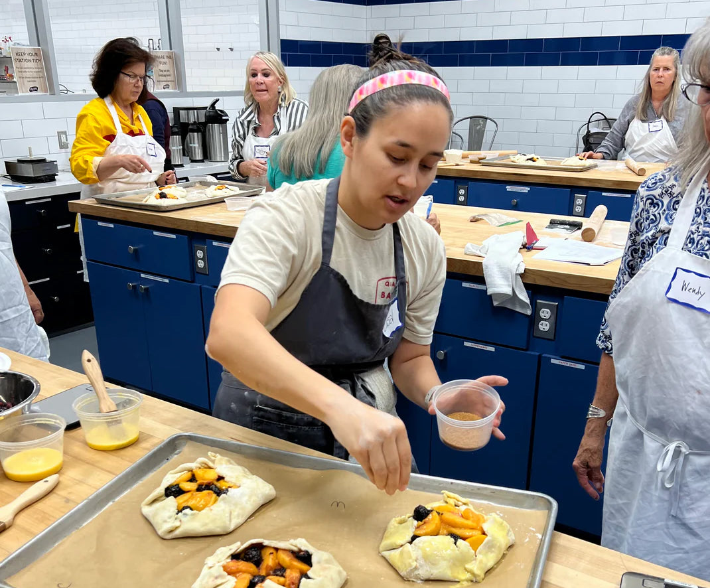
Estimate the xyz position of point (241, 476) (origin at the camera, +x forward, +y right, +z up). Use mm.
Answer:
(1182, -212, -341)

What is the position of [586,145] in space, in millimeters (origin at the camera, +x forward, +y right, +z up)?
(6125, 2234, 1439)

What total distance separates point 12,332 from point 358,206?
4.67ft

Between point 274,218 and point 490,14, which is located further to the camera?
point 490,14

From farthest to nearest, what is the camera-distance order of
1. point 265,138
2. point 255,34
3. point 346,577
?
point 255,34
point 265,138
point 346,577

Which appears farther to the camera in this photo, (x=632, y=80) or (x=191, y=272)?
(x=632, y=80)

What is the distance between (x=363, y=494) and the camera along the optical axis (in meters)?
1.19

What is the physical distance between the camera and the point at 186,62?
634 cm

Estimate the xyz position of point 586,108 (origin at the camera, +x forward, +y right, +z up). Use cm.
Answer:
(666, 243, 195)

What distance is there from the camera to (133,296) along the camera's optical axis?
3.50 metres

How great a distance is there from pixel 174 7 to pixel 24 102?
1.84 metres

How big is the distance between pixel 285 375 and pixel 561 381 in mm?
1585

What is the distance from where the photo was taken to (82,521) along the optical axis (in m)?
1.09

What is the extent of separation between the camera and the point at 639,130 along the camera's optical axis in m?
5.32

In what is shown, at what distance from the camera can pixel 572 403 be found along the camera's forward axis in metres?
2.34

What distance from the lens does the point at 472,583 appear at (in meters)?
1.01

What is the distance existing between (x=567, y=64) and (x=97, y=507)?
6.78 meters

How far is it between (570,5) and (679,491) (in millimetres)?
6382

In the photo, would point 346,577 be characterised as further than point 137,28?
No

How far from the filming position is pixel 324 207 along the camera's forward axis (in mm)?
1346

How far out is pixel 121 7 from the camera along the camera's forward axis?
19.9 feet

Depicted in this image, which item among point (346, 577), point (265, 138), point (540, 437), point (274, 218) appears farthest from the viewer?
point (265, 138)

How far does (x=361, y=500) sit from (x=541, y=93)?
21.6 ft
